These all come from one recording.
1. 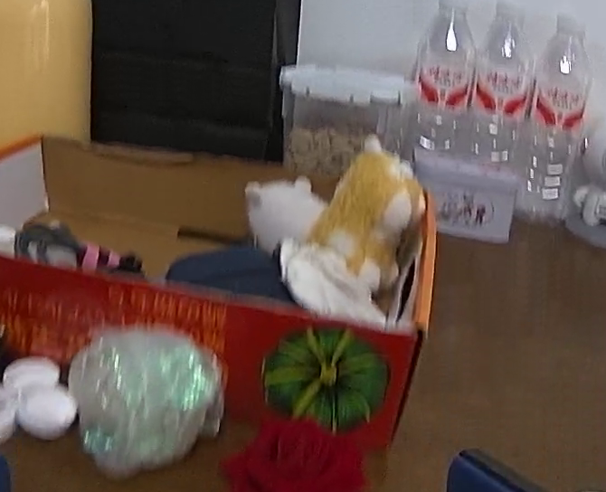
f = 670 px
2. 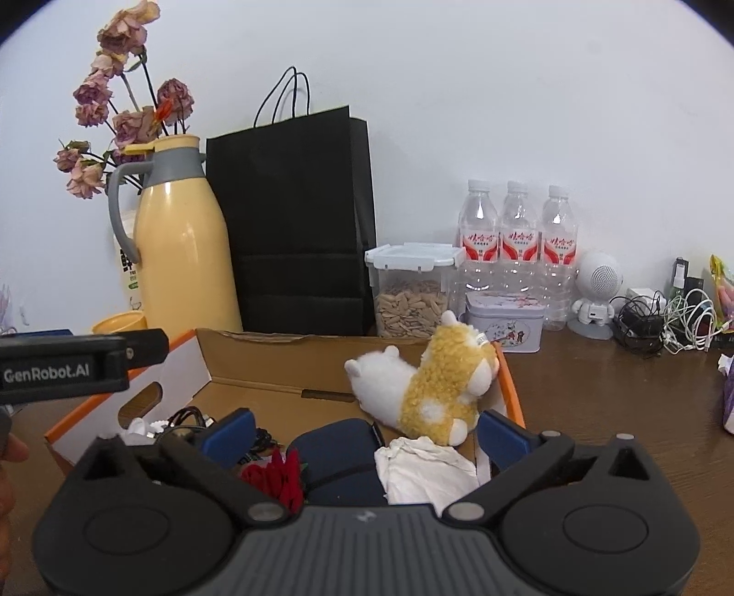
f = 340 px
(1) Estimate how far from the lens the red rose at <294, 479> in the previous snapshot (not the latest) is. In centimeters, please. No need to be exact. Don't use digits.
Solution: Twenty-six centimetres
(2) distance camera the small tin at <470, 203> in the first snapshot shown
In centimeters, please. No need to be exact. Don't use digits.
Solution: Sixty-three centimetres
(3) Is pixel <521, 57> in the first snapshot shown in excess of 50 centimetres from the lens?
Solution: Yes
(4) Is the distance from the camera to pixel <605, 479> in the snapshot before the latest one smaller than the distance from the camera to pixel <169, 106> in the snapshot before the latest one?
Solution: Yes
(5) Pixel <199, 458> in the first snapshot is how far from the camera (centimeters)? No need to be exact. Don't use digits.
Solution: Thirty centimetres
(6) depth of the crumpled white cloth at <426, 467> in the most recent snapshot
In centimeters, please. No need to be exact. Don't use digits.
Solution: Nineteen centimetres
